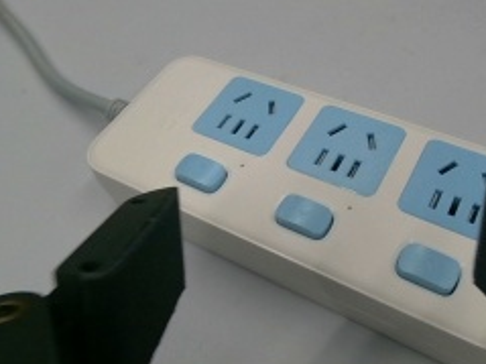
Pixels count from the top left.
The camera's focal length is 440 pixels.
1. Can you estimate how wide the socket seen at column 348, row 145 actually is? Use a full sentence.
The estimated width of the socket seen at column 348, row 145 is 33mm.
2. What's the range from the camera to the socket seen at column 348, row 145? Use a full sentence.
From the viewpoint of this photo, the socket seen at column 348, row 145 is 161mm away.
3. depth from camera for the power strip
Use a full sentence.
The z-distance from the camera to the power strip is 151mm.
